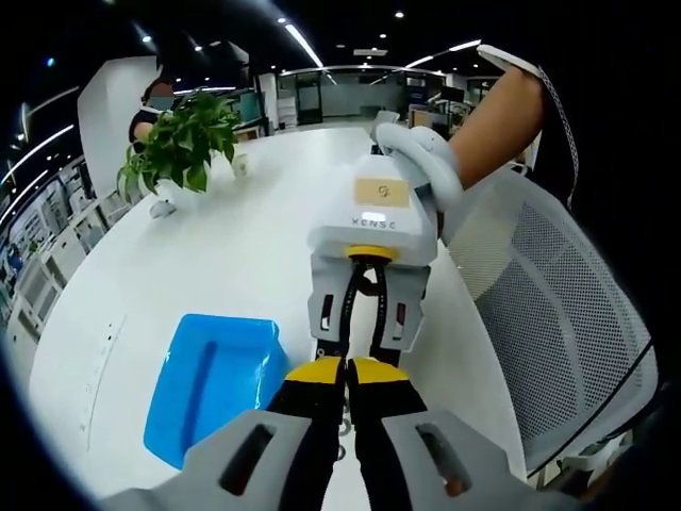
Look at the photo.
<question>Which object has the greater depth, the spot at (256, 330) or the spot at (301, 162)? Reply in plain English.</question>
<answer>Checking the spot at (256, 330) against the spot at (301, 162), the farther from the camera turns out to be the spot at (301, 162).</answer>
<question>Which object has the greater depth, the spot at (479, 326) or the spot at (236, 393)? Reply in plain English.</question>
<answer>Checking the spot at (479, 326) against the spot at (236, 393), the farther from the camera turns out to be the spot at (479, 326).</answer>
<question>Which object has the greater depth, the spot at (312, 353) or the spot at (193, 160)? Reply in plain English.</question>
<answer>Checking the spot at (312, 353) against the spot at (193, 160), the farther from the camera turns out to be the spot at (193, 160).</answer>
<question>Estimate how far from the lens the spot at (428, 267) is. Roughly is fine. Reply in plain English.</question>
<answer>Along the camera's viewing axis, the spot at (428, 267) is 6 inches out.</answer>
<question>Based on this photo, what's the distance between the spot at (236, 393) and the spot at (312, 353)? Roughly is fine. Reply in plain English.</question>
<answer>A string stretched from the spot at (236, 393) to the spot at (312, 353) would measure 4 inches.</answer>
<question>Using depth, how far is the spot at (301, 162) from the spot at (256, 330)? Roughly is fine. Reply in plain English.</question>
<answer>The distance of the spot at (301, 162) from the spot at (256, 330) is about 28 inches.</answer>
